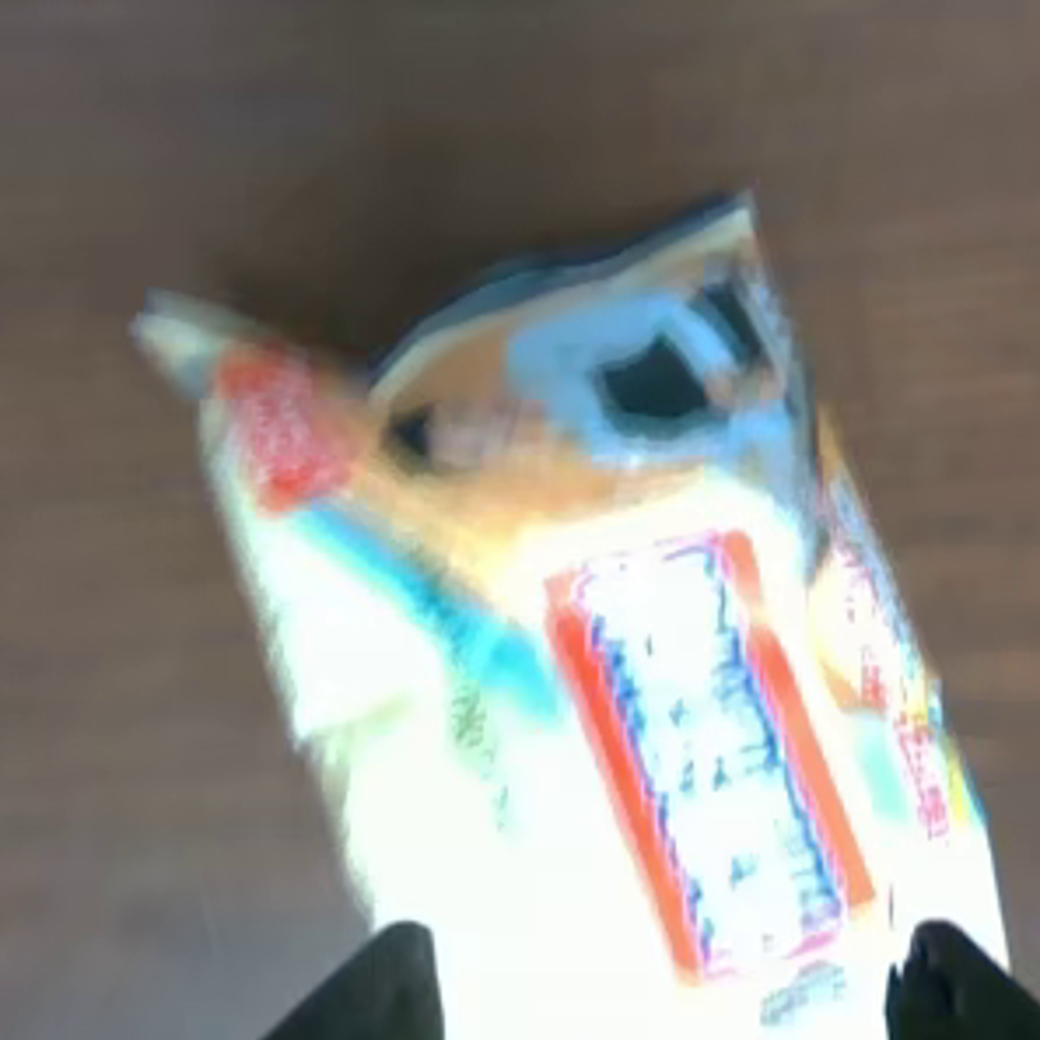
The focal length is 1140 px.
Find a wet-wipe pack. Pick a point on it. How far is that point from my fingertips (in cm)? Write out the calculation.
Where the fingertips would meet: at (645, 985), depth ≈ 9.5 cm
Wet-wipe pack: at (604, 674), depth ≈ 19.9 cm
Ahead = object depth - fingertip depth = 19.9 - 9.5 = 10.4 cm
Right of the fingertips ≈ -0.8 cm
Down from the fingertips ≈ -1.8 cm
Straight-line distance = sqrt(ahead^2 + right^2 + down^2) = sqrt(10.4^2 + (-0.8)^2 + (-1.8)^2) = 10.6 cm
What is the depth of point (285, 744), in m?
0.229
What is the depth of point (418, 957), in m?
0.089
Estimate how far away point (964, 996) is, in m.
0.078
